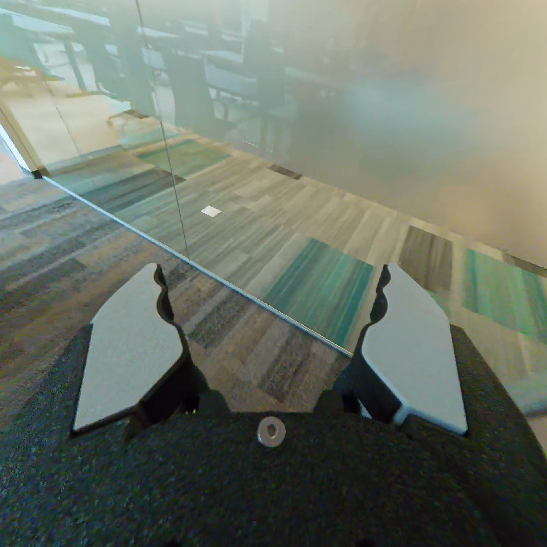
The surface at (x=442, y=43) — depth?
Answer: ~51.2 cm
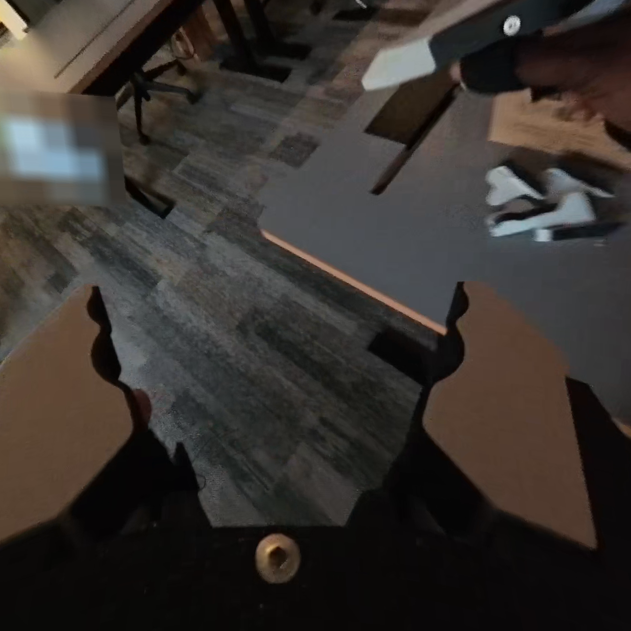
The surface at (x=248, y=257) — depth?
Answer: ~164.1 cm
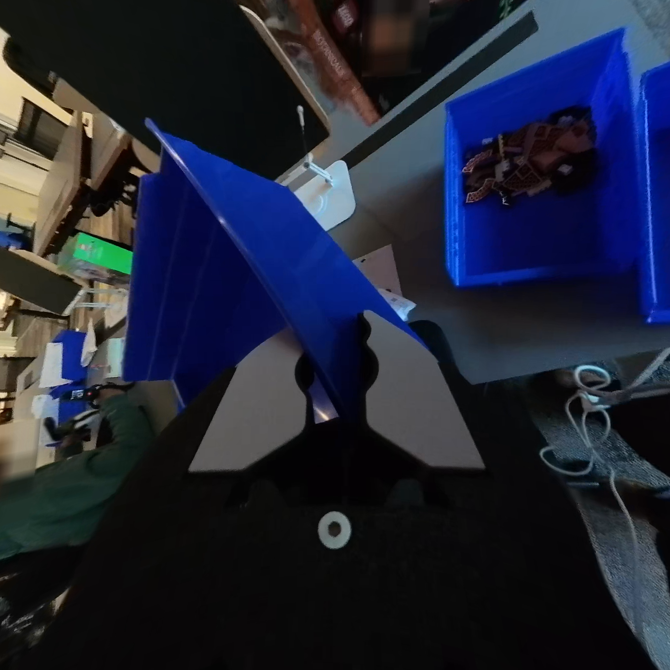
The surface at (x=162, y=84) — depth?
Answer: ~44.2 cm
